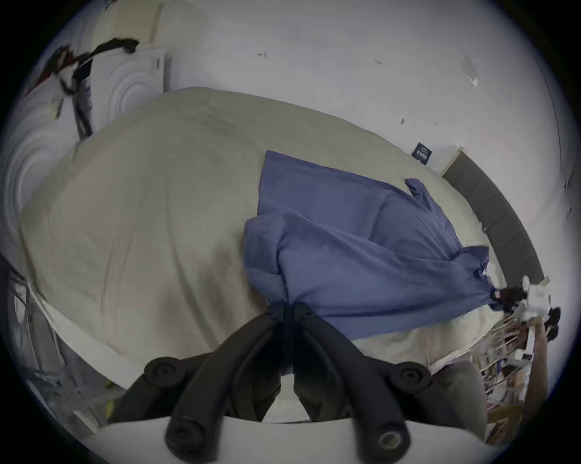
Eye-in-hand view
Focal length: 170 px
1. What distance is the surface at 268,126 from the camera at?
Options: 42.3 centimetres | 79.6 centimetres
42.3 centimetres
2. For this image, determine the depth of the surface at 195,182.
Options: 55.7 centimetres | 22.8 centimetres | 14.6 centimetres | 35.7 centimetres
22.8 centimetres
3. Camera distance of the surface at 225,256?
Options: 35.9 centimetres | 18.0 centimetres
18.0 centimetres
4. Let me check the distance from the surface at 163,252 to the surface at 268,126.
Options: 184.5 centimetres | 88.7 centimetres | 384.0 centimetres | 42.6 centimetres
42.6 centimetres
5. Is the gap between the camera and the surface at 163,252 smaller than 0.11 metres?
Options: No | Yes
No
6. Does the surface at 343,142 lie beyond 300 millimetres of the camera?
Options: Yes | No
Yes
